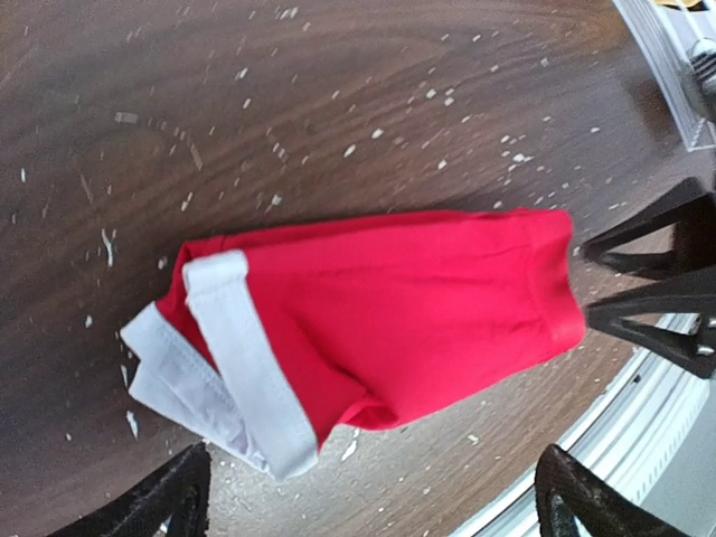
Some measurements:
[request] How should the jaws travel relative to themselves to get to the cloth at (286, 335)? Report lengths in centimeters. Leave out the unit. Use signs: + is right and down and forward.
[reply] [-3.1, -1.4, +4.7]
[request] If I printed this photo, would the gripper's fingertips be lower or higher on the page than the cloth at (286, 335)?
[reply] lower
